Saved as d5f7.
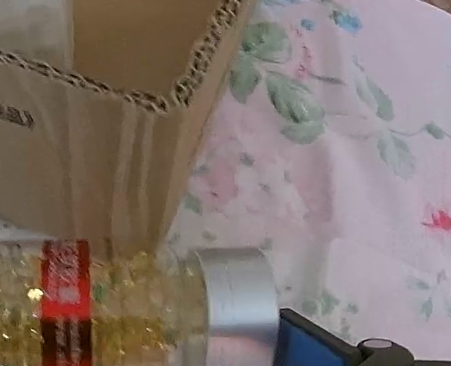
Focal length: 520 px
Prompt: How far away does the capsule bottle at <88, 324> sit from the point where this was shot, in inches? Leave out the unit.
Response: 4.4

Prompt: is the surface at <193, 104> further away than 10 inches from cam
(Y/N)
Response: N

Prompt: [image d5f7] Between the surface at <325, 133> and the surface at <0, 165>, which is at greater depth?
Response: surface at <325, 133>

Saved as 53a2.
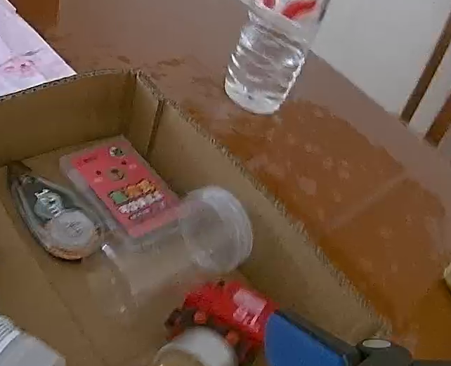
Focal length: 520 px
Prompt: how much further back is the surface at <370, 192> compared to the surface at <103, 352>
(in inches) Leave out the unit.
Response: 7.4

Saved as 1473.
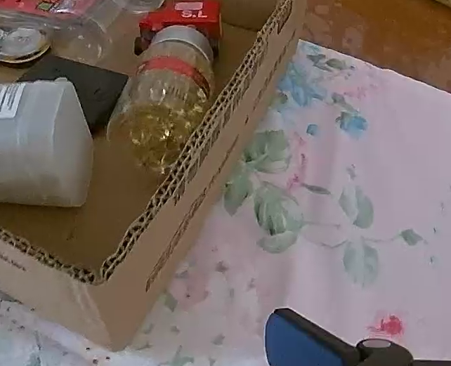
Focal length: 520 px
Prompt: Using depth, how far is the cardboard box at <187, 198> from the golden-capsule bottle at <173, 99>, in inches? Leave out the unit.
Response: 1.9

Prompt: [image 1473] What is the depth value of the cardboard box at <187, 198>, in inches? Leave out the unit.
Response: 8.9

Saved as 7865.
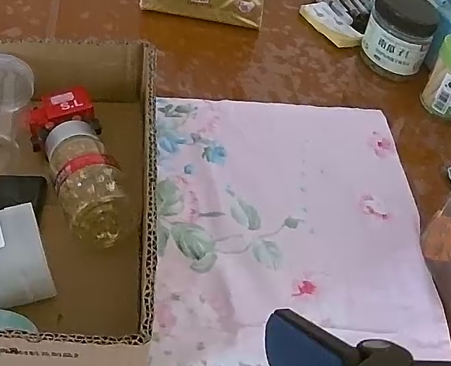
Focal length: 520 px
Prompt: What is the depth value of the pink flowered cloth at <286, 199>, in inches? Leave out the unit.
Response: 16.2

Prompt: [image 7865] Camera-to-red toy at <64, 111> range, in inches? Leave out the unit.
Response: 14.8

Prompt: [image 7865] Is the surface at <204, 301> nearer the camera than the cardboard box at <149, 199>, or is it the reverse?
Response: cardboard box at <149, 199>

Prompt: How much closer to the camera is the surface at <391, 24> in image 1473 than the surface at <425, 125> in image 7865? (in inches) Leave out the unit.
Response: 3.9

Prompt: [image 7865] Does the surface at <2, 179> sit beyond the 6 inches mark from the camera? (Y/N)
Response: Y

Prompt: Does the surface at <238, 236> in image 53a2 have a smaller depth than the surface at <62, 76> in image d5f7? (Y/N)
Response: N

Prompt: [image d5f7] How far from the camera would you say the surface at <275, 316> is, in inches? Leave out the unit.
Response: 4.8

